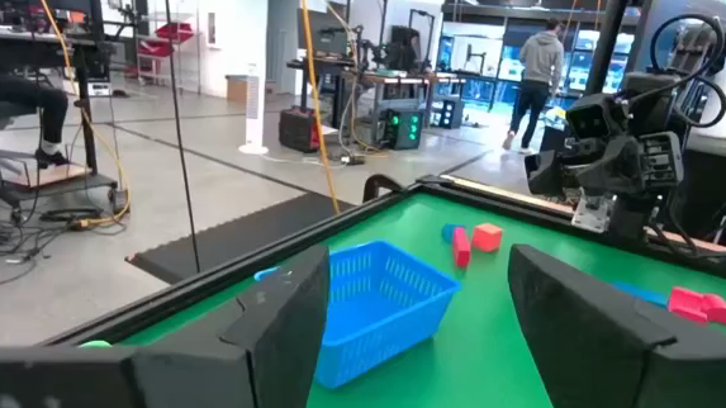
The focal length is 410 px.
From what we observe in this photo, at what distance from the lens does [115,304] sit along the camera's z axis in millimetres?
1724

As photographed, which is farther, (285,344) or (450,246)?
(450,246)

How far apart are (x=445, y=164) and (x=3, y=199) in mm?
3476

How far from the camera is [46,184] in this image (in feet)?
8.373

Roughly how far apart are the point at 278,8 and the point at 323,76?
1344mm

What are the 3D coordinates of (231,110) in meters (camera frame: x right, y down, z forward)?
(-1.823, -1.295, 5.756)

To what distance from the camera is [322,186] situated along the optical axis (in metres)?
3.382

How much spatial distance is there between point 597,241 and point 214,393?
71.9 centimetres

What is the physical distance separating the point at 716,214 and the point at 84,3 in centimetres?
285.2

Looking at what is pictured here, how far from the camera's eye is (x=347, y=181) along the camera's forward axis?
356.1 cm

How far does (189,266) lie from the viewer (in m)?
2.066

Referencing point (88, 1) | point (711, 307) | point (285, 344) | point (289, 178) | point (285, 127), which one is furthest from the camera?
point (285, 127)

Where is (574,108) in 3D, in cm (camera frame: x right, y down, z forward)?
(26.0, -11.7, 48.9)

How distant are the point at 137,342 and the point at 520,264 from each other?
34.6cm

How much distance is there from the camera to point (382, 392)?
31.7 centimetres

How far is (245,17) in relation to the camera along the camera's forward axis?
5.431 m

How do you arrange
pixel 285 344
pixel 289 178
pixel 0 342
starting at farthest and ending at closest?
pixel 289 178
pixel 0 342
pixel 285 344

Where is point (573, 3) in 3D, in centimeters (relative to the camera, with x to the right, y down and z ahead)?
(245.8, -234.8, 462.5)

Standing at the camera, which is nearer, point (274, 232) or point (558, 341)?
point (558, 341)

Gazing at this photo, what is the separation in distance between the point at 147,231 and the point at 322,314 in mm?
2599

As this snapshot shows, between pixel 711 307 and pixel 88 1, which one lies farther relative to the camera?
pixel 88 1

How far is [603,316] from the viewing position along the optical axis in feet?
0.220

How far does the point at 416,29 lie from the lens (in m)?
5.108
